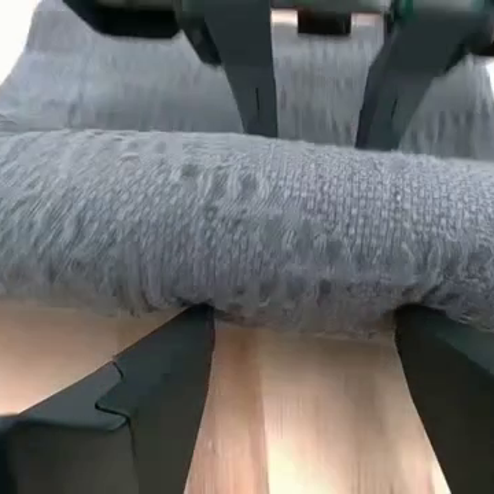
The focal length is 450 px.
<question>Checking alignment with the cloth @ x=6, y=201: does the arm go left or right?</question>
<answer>left</answer>
